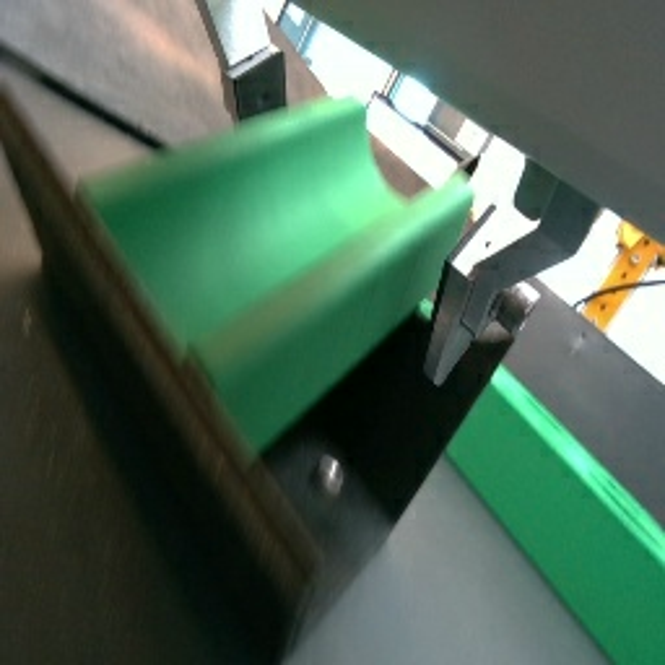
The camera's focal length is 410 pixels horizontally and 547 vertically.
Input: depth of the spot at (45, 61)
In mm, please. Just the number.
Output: 253
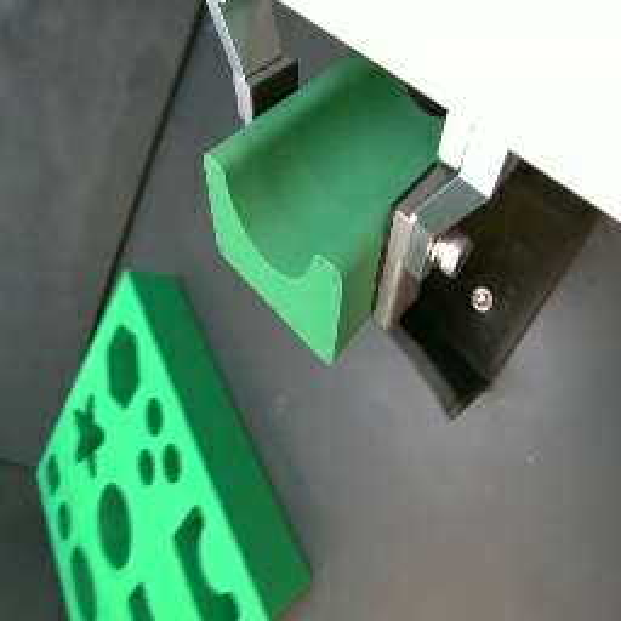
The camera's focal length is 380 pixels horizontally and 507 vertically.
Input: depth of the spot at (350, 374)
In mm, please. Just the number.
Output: 254
